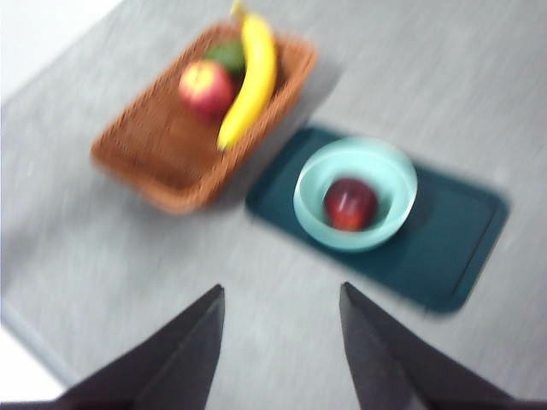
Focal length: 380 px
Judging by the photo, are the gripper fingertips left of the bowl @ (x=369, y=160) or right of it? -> Left.
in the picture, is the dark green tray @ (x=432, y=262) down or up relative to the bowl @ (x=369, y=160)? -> Down.
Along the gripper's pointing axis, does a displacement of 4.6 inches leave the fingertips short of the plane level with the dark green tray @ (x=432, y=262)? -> Yep.
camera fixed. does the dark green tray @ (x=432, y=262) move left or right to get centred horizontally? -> Left.
